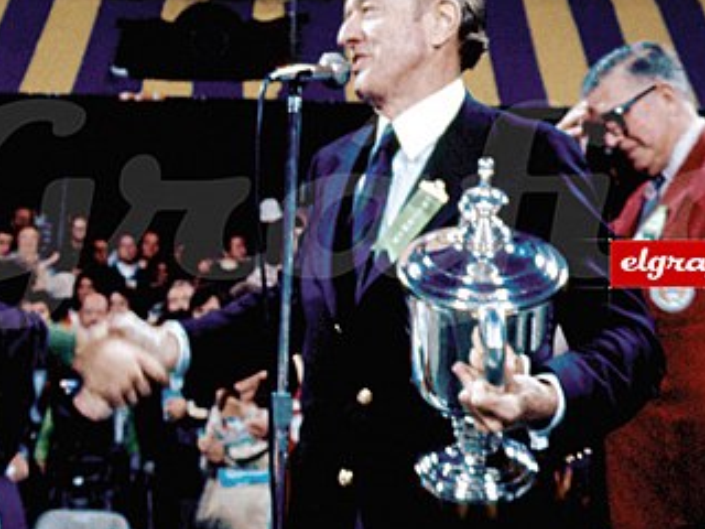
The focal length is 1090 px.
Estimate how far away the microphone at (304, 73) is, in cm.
232.6
